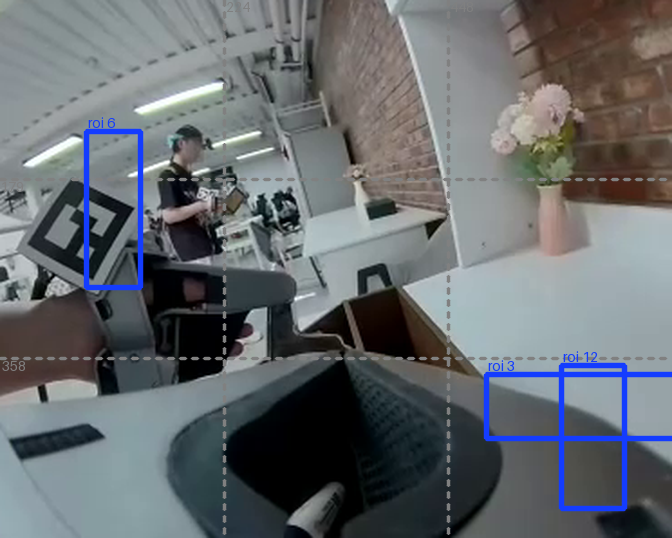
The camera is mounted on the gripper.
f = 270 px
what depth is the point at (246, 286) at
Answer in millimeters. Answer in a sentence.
Relative to the camera, the point at (246, 286) sits at a depth of 197 mm.
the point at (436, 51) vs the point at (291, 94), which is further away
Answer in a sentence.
In this photo, of the point at (436, 51) and the point at (291, 94), the more distant one is the point at (291, 94).
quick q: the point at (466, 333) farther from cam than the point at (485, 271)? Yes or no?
No.
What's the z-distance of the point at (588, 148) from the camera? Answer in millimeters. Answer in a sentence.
The z-distance from the camera to the point at (588, 148) is 390 mm.
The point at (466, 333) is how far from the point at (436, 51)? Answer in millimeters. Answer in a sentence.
The real-world distance between the point at (436, 51) and the point at (466, 333) is approximately 486 mm.
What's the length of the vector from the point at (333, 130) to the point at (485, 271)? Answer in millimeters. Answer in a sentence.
Measured point to point, the point at (333, 130) and the point at (485, 271) are 2391 mm apart.
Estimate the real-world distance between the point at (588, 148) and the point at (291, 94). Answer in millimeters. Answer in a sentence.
The segment joining the point at (588, 148) and the point at (291, 94) has a length of 4294 mm.
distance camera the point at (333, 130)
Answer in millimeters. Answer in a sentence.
The point at (333, 130) appears at a camera distance of 2421 mm.
